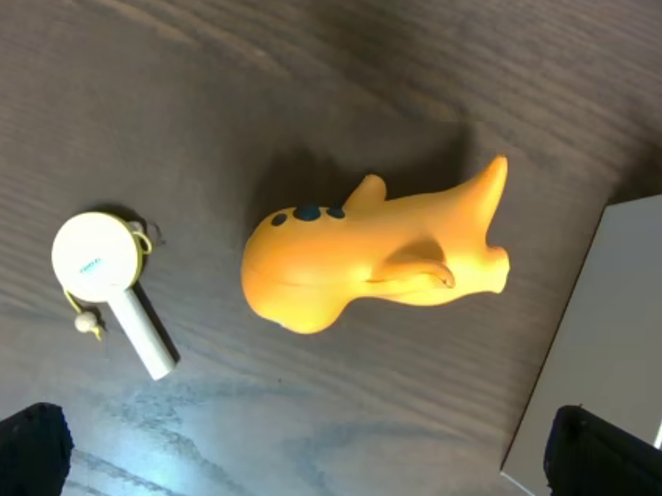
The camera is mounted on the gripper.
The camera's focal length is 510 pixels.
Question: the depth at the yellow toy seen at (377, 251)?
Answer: 248 millimeters, roughly.

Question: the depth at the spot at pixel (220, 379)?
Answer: 296 millimeters, roughly.

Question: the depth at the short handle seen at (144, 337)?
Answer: 280 millimeters, roughly.

